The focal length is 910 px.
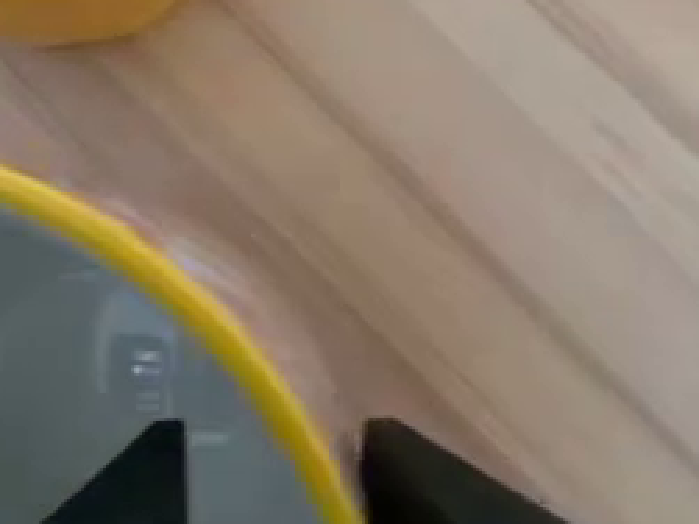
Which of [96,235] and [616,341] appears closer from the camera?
[96,235]

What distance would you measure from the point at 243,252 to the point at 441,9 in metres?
0.056

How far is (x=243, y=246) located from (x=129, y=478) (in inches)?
3.47

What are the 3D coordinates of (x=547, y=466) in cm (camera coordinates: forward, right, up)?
(17.1, 3.5, -3.7)

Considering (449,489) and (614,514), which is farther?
(614,514)

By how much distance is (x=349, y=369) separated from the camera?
170 millimetres

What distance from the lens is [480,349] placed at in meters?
0.170

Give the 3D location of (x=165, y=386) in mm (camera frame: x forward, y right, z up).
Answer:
(162, -34, -23)

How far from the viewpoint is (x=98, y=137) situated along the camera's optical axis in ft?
0.550

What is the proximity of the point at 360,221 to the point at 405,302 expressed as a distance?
17 mm

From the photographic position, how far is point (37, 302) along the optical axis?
0.510 ft

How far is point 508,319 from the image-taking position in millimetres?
170

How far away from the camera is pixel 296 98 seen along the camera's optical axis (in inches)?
6.59

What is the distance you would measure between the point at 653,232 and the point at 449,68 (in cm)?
4.6

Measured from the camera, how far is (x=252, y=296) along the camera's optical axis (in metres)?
0.165

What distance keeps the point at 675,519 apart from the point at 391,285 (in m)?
0.066

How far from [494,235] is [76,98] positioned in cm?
8.2

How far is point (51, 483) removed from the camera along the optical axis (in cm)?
16.3

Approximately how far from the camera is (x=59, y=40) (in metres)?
0.156

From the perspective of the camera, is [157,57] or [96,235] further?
[157,57]

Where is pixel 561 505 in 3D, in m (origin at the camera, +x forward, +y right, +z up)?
(0.171, 0.038, -0.045)
